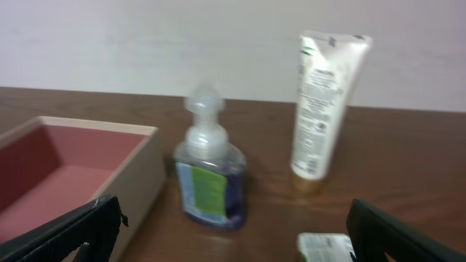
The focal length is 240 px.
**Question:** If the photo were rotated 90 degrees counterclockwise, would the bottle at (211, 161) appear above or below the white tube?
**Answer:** Below

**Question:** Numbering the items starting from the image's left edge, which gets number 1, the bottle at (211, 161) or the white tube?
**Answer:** The bottle

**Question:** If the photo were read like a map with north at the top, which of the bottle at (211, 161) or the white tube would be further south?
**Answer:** The bottle

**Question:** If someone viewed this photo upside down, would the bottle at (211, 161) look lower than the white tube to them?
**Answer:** No

